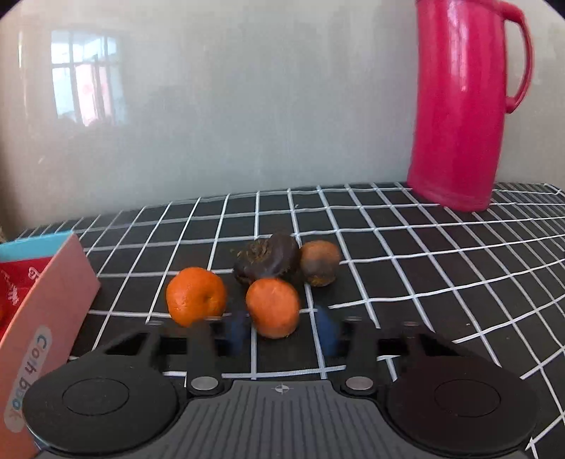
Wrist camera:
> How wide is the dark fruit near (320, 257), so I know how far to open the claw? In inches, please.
1.1 in
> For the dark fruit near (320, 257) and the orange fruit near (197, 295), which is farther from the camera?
the dark fruit
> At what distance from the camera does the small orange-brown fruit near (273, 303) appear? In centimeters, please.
14.5 cm
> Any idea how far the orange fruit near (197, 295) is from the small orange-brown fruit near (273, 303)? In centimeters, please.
4.4 cm
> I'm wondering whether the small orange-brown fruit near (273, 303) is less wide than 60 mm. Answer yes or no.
yes
